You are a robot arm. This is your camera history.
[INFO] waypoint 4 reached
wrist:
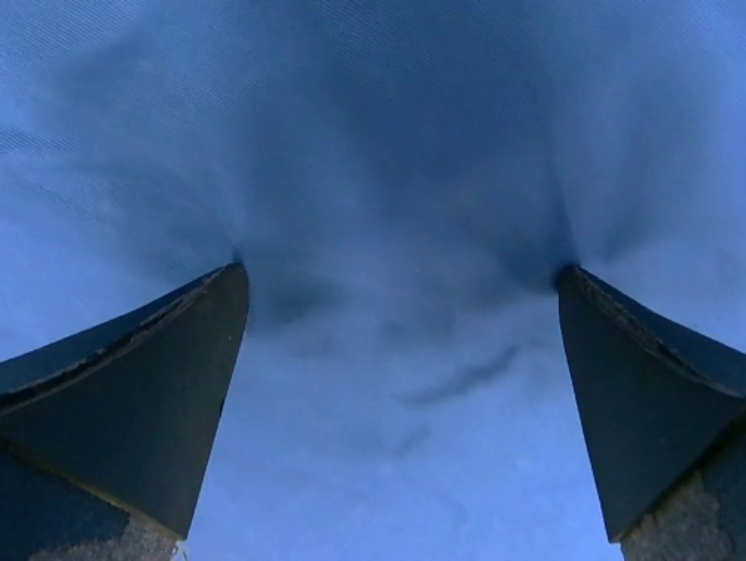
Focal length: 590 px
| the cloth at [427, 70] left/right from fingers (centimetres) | right by 0.5 |
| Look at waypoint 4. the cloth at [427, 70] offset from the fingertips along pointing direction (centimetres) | 2.2 |
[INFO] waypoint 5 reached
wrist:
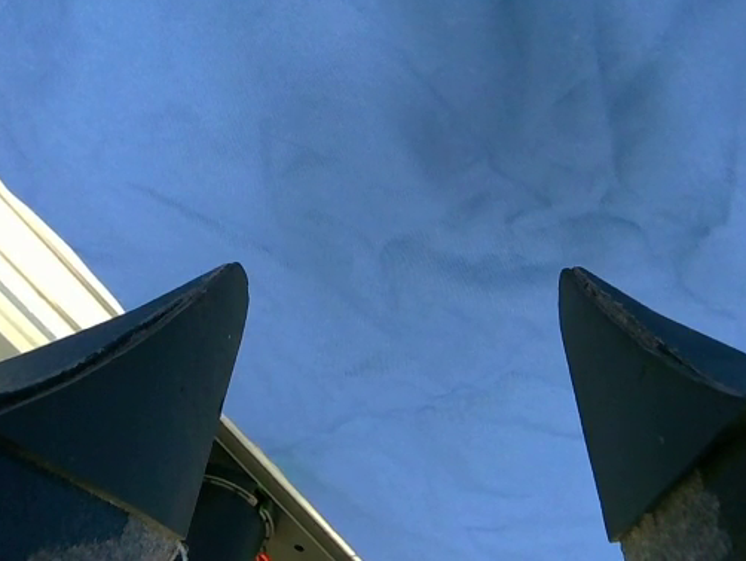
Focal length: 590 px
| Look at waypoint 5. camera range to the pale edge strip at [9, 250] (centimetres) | 29.3 |
